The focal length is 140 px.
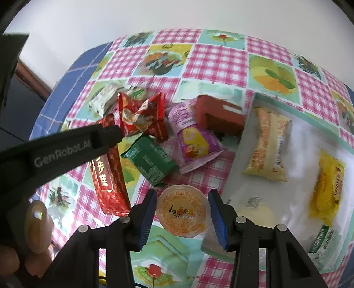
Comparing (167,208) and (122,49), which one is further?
(122,49)

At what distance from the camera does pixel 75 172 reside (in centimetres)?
23.3

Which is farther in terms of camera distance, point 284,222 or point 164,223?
point 284,222

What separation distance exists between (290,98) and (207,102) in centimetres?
18.3

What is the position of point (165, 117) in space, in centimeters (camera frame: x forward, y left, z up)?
(21.5, 1.6, 4.0)

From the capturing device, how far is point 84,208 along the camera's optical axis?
7.88 inches

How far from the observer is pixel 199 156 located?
0.175 m

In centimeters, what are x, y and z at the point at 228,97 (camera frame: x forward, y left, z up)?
(22.8, -8.8, 8.2)

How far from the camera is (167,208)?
0.102 meters

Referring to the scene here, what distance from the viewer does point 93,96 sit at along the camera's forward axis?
304mm

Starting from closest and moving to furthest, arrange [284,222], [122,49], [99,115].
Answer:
[284,222]
[99,115]
[122,49]

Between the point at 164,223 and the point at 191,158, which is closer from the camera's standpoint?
the point at 164,223

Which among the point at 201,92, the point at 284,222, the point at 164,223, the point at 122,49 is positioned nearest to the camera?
the point at 164,223

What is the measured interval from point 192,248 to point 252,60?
14.26 inches

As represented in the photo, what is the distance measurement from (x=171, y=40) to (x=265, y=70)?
242 millimetres

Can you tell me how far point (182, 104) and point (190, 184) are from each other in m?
0.113

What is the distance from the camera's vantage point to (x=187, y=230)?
0.095 meters

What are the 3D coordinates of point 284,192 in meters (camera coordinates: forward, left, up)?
(0.152, -0.151, -0.066)

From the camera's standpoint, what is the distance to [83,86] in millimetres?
342

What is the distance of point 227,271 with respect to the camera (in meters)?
0.127

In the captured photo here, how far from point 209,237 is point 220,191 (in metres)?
0.063

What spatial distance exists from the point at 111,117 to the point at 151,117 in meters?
0.073

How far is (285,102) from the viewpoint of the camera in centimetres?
20.1
